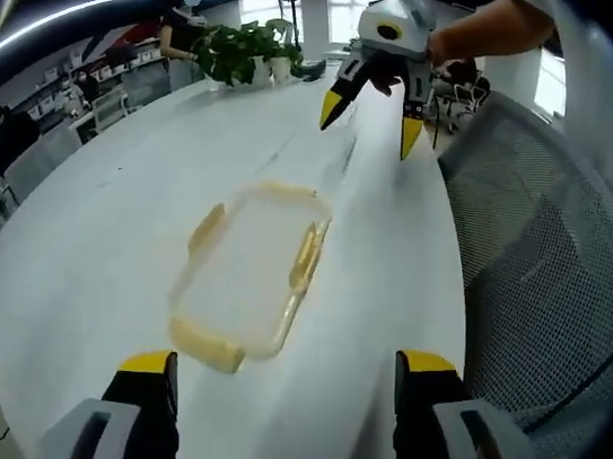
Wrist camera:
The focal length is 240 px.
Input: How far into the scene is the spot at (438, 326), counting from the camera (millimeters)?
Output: Roughly 157 millimeters
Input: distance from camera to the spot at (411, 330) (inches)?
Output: Roughly 6.2 inches
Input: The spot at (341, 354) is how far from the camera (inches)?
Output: Roughly 5.9 inches
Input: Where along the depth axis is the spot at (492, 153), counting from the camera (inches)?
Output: Roughly 10.1 inches
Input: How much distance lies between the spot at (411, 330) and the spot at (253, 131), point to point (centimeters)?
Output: Roughly 41.9 centimeters
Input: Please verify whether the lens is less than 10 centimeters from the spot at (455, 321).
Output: No
